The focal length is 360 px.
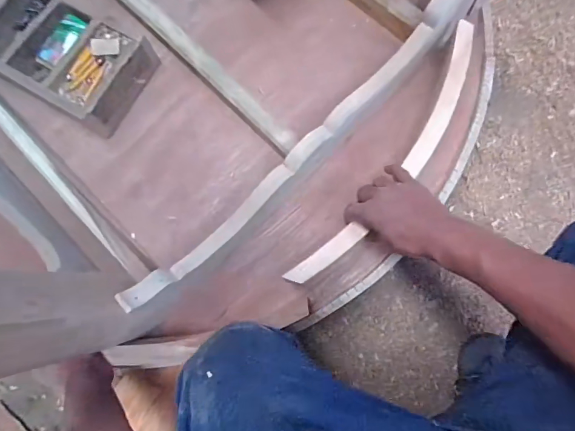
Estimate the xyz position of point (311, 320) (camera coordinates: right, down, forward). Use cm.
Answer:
(3.9, 16.8, 56.0)

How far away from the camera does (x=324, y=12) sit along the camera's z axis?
68.6 centimetres

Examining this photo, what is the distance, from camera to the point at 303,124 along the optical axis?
0.618 meters

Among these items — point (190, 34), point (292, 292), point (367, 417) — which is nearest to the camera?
point (367, 417)

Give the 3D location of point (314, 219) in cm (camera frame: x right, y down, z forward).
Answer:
(4.6, 0.8, 60.0)

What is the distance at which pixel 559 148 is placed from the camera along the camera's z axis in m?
0.674

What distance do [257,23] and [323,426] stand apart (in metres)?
0.677

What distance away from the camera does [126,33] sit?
0.631 metres

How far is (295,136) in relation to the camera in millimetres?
604

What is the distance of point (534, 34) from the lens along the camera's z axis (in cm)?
71.4

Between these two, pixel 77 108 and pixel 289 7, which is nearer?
pixel 77 108

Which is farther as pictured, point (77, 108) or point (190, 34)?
point (190, 34)

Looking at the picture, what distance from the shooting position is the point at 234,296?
0.584 metres

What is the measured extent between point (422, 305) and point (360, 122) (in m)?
0.346

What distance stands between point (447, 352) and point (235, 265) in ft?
1.344

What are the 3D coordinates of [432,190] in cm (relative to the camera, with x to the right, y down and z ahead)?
(24.5, -4.1, 59.5)

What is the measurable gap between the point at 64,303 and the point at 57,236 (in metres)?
0.247

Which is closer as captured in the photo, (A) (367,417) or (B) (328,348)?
(A) (367,417)

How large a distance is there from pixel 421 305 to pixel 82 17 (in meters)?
0.792

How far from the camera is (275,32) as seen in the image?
68.6 cm

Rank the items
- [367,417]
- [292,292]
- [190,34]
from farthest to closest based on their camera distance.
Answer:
1. [190,34]
2. [292,292]
3. [367,417]

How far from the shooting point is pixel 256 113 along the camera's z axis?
607mm

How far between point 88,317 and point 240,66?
0.485 m
